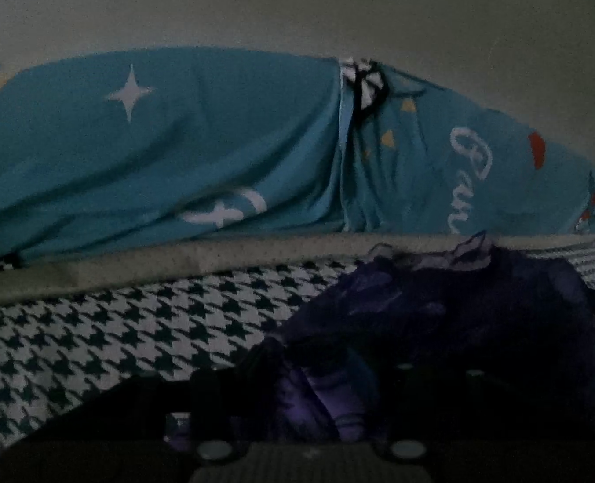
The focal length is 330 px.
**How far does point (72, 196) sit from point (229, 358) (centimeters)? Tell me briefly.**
It's about 18 cm.

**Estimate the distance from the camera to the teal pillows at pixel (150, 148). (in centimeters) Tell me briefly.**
Estimated at 23 cm.

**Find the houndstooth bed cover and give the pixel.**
(83, 333)

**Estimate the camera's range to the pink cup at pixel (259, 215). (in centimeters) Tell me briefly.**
The camera can't see the pink cup from here.

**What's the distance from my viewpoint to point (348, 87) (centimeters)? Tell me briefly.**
Point (348, 87) sits about 27 cm away.

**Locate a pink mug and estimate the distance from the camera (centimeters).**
This photo doesn't show any pink mug.

